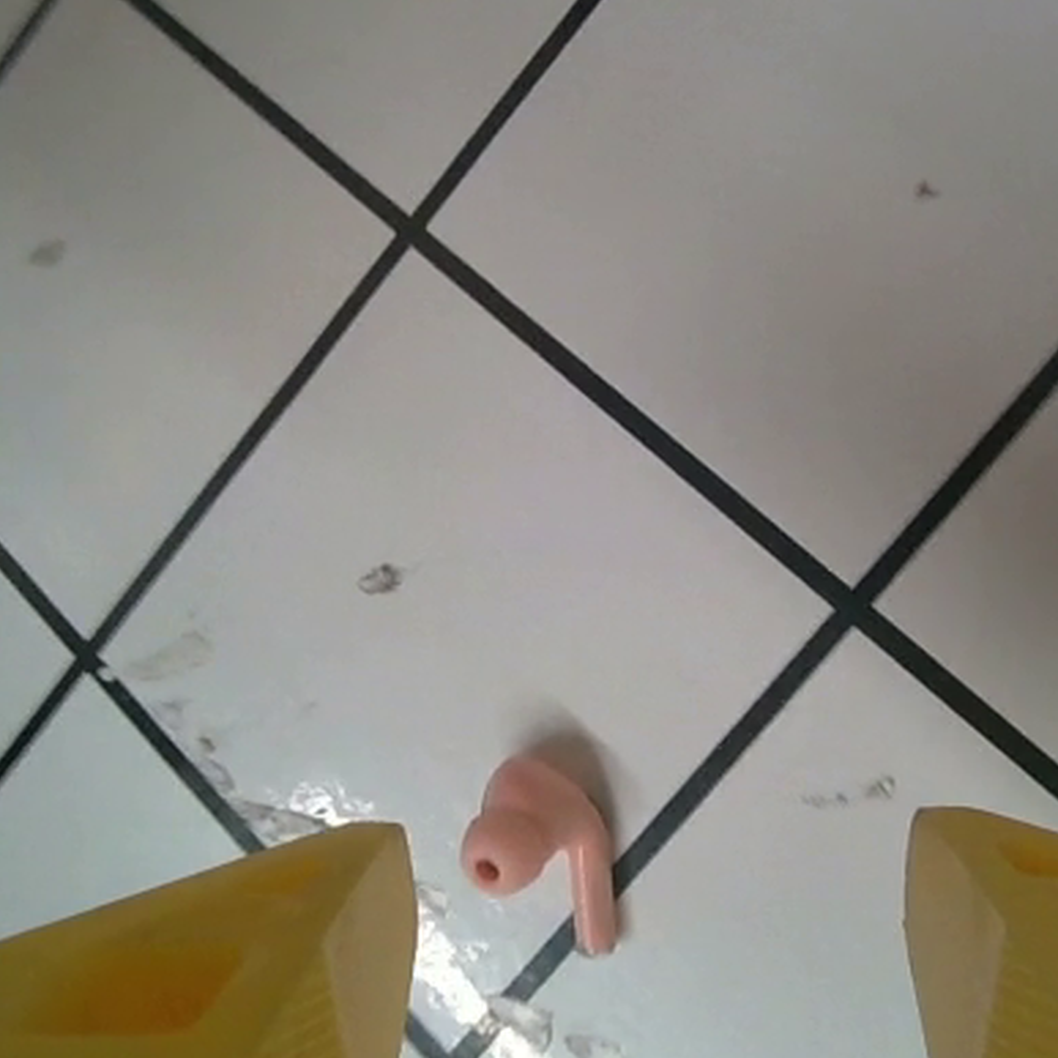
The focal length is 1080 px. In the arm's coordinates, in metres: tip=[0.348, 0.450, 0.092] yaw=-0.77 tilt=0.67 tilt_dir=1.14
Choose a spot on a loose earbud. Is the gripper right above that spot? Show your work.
Loose earbud: at (539, 832)
Spot straight below the gripper: (780, 774)
Gap right in the image ≈ -0.035 m
Gap up in the image ≈ -0.007 m
Image right, in the arm's axes = (cos(yaw), sin(yaw)) = (cos(-0.77), sin(-0.77)) = (0.718, -0.696)
Image up, in the arm's axes = (-sin(yaw), cos(yaw)) = (0.696, 0.718)
Move = gap right × image right + gap up × image up = -0.035 × (0.718, -0.696) + (-0.007) × (0.696, 0.718) = (-0.030, 0.019) m
Target = tip + move = (0.348, 0.450) + (-0.030, 0.019) = (0.318, 0.469) m
Distance to move = √((-0.030)² + 0.019²) = 0.036 m
Lined up (within 0.02 m)? 0.036 ≥ 0.02, so no
